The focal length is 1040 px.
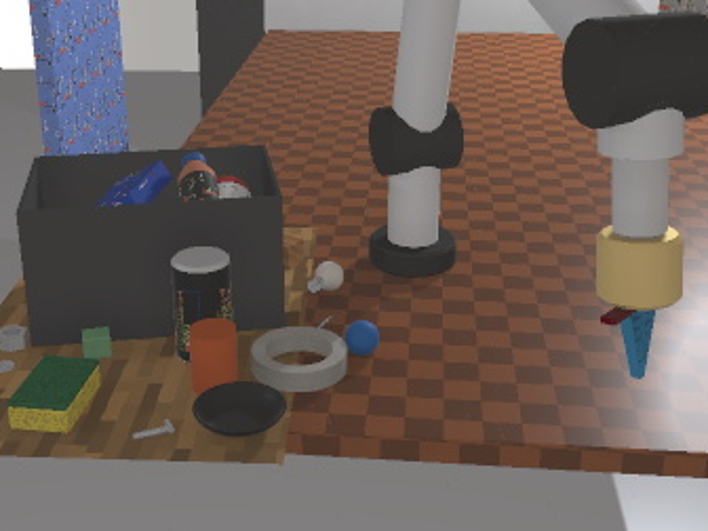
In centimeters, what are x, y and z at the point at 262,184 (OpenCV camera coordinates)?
(-12.4, -10.9, 139.5)

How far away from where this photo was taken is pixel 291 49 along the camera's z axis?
104.90 inches

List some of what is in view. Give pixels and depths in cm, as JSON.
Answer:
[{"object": "sponge", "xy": [53, 395], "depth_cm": 106.3}, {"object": "can", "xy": [199, 291], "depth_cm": 114.1}, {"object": "bowl", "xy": [239, 409], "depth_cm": 109.4}]

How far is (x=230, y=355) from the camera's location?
43.83 inches

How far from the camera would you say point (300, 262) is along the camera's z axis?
4.718ft

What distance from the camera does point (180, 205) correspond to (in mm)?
1180

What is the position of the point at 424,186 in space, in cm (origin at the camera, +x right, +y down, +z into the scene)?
(9.3, -10.4, 137.3)

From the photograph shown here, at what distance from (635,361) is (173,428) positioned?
0.454m

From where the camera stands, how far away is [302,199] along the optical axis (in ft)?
5.477

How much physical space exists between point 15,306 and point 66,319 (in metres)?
0.139

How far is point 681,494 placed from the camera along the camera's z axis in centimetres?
230.6

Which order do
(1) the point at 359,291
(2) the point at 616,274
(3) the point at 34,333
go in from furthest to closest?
1. (1) the point at 359,291
2. (3) the point at 34,333
3. (2) the point at 616,274

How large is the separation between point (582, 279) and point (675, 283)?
0.495 meters

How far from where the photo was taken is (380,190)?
67.18 inches

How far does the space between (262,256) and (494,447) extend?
0.354 meters

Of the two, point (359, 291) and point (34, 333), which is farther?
point (359, 291)

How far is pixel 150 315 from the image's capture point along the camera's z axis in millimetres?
1230
